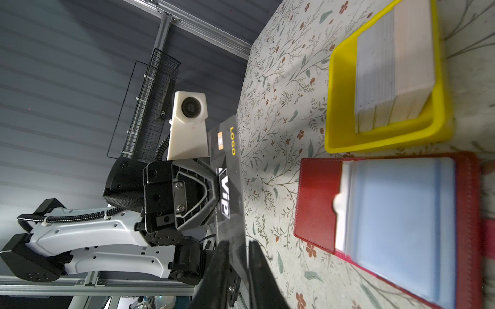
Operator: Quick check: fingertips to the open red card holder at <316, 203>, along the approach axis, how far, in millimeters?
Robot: 107 millimeters.
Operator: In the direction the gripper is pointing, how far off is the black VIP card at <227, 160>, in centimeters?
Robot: 3.1 centimeters.
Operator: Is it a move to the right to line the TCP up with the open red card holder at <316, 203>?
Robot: Yes.
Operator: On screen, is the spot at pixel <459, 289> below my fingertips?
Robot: Yes.
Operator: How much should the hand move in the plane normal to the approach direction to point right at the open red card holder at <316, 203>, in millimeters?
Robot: Right by 101 millimeters, down by 69 millimeters.
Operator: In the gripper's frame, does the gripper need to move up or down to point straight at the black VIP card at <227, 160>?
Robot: Up.
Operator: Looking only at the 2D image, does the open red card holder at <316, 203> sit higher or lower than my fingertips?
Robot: Higher.
